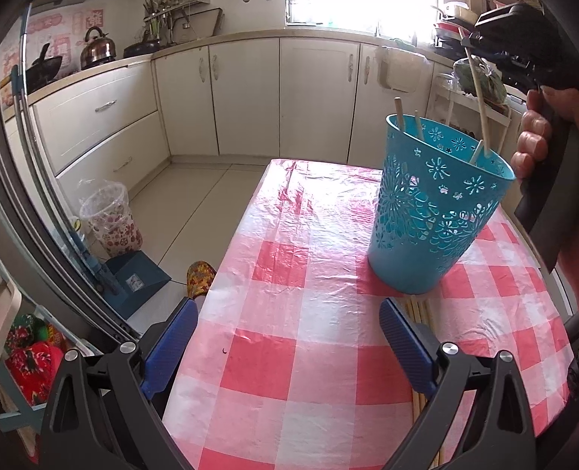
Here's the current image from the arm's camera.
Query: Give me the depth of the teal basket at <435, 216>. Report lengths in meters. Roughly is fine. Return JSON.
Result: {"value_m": 0.15}
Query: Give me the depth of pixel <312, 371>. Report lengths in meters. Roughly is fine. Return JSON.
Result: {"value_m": 0.17}
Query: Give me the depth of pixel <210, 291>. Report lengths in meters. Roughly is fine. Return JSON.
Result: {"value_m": 0.22}
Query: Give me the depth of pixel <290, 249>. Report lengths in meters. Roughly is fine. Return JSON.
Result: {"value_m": 0.27}
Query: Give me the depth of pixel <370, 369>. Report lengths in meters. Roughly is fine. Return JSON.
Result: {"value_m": 0.17}
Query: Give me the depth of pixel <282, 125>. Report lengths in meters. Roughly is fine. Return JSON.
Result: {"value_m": 1.10}
